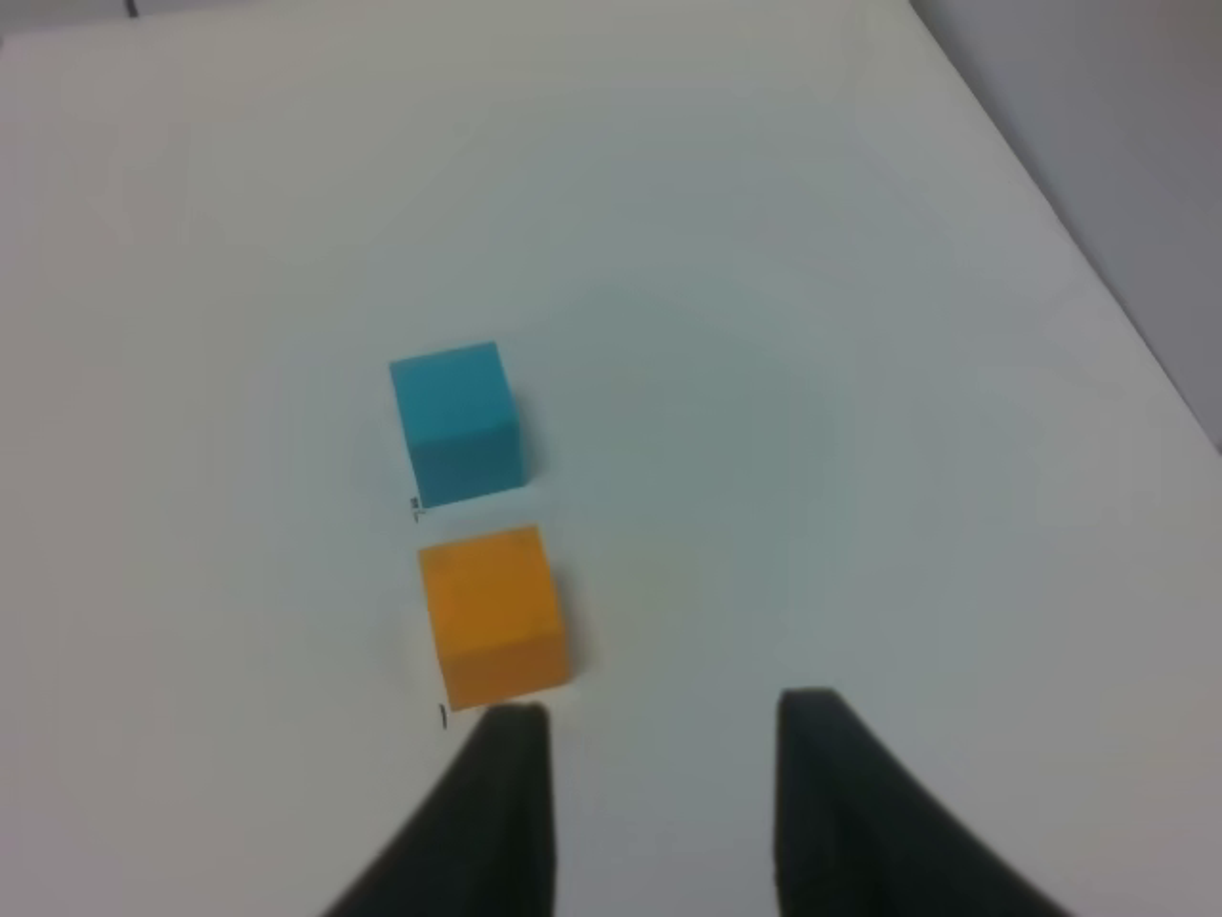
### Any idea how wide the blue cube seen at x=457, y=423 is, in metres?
About 0.041 metres.

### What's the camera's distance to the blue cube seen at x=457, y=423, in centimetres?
About 41.6 centimetres from the camera.

